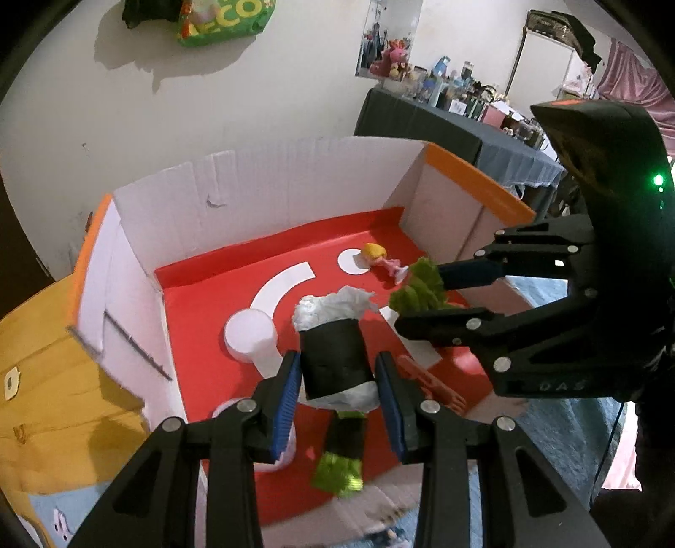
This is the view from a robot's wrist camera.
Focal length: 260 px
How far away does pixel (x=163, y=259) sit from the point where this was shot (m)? About 0.172 m
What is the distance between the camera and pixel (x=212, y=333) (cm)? About 18.2 cm
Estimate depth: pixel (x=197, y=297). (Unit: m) About 0.197 m
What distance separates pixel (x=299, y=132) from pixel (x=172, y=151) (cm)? About 58.0 cm
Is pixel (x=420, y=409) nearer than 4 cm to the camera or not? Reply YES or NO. NO
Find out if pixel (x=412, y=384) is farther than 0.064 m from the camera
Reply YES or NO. YES
